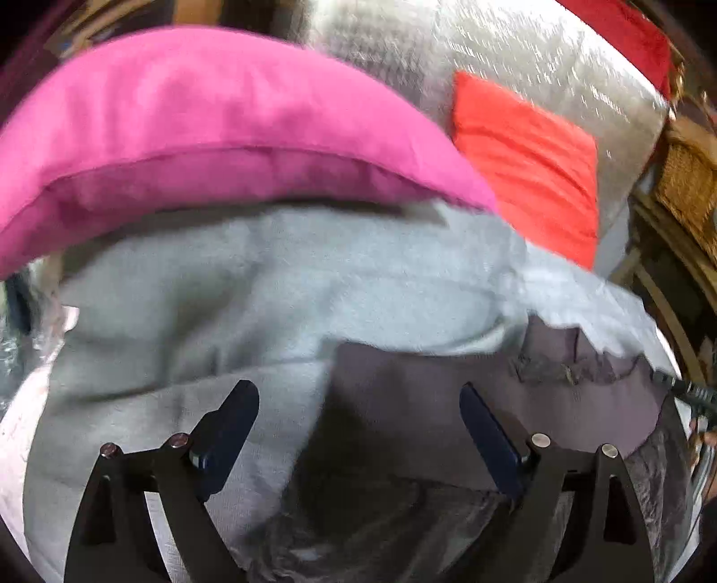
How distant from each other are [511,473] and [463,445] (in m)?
0.066

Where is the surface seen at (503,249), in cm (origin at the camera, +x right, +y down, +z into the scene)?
(15.5, -6.1, 25.7)

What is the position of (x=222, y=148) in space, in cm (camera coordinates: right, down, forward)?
(-5.2, -6.2, 8.6)

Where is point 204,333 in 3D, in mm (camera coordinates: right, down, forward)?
(-96, 17, 156)

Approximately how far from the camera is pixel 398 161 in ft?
0.394

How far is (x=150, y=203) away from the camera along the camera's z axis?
94 millimetres

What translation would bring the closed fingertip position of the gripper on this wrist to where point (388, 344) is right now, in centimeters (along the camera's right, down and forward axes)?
(2.1, -1.1, 4.9)

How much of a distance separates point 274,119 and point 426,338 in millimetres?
160

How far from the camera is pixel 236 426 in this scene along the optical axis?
8.1cm

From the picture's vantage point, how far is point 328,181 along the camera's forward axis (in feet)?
0.407

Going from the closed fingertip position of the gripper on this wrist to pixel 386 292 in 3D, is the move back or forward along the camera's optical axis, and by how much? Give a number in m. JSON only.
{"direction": "forward", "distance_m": 0.051}

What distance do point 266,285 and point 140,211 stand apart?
88 mm

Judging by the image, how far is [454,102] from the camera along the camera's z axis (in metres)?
0.389

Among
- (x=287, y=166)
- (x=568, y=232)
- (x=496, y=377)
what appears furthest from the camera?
(x=568, y=232)

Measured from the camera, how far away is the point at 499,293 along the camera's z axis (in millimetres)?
223

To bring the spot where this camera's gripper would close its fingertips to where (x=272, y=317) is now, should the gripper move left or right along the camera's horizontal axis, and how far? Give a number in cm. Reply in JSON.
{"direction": "left", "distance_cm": 5.1}

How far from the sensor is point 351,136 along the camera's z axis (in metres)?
0.105

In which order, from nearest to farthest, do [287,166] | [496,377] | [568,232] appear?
1. [287,166]
2. [496,377]
3. [568,232]

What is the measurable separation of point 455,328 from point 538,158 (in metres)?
0.415

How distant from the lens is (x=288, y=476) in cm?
12.4

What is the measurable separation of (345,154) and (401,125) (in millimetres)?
40

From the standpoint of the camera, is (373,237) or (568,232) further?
(568,232)

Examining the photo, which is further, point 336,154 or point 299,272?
point 299,272

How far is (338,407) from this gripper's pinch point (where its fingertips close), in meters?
0.024

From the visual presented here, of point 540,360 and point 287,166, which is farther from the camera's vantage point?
point 540,360

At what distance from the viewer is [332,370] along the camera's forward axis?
0.157m

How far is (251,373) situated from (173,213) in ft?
0.387
